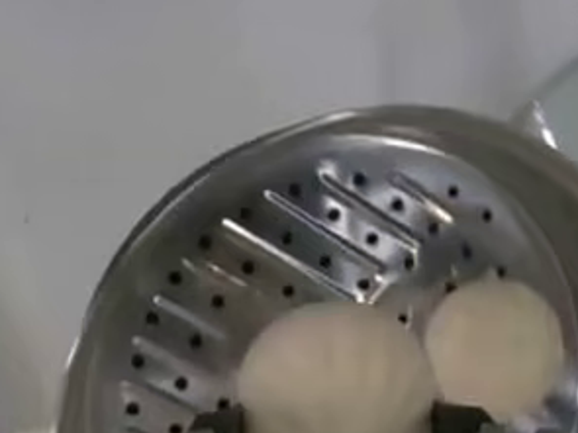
The point at [312, 14] closer than 0.24 metres to the lens? Yes or no? -> No.
how far between the point at [159, 341] and the point at [312, 14]
I need it in metres. Tell me briefly. -> My estimate is 0.273 metres.
Give me the range from the camera to the point at [208, 349]. I need it in metres. Tell me briefly. -> About 0.331 metres from the camera.
Estimate the distance that separates the point at [208, 349] and the point at [228, 294]. I need it in metres. Tell me briefly. -> roughly 0.030 metres
Range to the point at [53, 214], in metres? Tell me briefly. -> It's 0.454 metres away.
Which one is less deep in the scene, the point at [228, 294] or the point at [404, 367]? Tell me briefly. -> The point at [404, 367] is in front.
How much distance separates the camera from the point at [159, 341], in metres? Tell me briefly. -> About 0.325 metres from the camera.
